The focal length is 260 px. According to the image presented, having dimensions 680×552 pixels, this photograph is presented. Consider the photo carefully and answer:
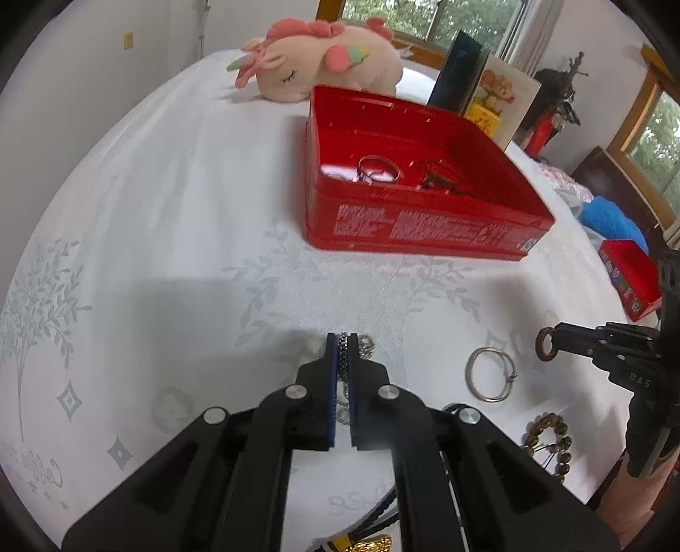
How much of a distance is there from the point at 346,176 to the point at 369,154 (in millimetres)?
68

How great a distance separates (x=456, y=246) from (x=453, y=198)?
0.194ft

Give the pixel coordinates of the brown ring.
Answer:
(546,345)

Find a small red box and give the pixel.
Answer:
(633, 276)

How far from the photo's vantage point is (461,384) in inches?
6.38

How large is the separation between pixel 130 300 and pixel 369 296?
0.18 metres

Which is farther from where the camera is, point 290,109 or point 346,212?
point 290,109

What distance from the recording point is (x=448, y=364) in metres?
0.17

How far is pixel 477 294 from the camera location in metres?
0.21

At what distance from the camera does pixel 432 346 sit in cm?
17.5

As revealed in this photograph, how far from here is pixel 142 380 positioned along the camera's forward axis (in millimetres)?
124

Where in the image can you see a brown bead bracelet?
[548,442]

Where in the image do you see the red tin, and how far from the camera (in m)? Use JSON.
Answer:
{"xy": [425, 229], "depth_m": 0.194}

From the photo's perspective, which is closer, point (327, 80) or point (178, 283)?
point (178, 283)

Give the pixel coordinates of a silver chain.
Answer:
(366,343)

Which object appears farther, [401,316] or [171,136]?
[171,136]

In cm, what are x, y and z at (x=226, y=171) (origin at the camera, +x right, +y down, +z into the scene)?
(-12.0, -11.3, 23.8)

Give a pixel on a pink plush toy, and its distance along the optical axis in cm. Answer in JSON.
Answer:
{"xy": [323, 60], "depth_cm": 29.6}

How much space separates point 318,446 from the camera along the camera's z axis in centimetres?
6.4

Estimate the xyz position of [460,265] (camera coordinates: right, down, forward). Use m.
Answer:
(0.111, -0.013, 0.225)

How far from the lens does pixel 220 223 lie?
7.90 inches

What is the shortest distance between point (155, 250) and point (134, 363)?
0.309 ft

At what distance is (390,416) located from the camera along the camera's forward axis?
70 millimetres
